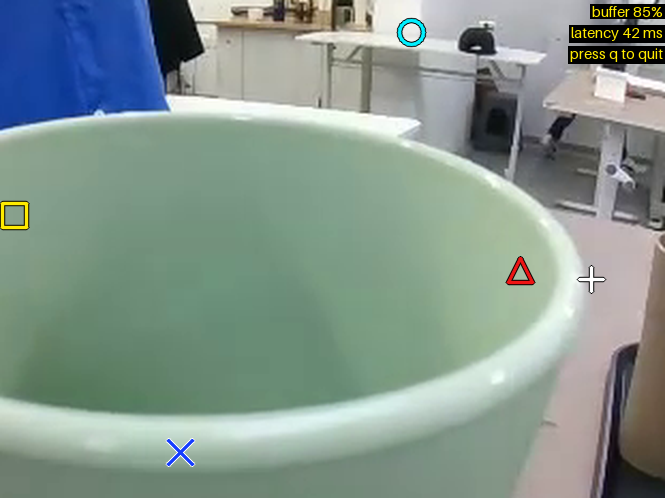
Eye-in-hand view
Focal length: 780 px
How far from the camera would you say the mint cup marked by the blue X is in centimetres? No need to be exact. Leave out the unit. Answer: 5
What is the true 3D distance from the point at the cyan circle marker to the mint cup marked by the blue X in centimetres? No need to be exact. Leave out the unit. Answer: 421
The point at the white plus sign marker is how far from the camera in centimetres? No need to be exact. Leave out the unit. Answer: 86
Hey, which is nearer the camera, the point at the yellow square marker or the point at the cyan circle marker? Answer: point at the yellow square marker
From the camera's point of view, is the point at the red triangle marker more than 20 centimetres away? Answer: No.
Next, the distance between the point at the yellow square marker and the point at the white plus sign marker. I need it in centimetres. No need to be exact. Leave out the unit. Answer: 84
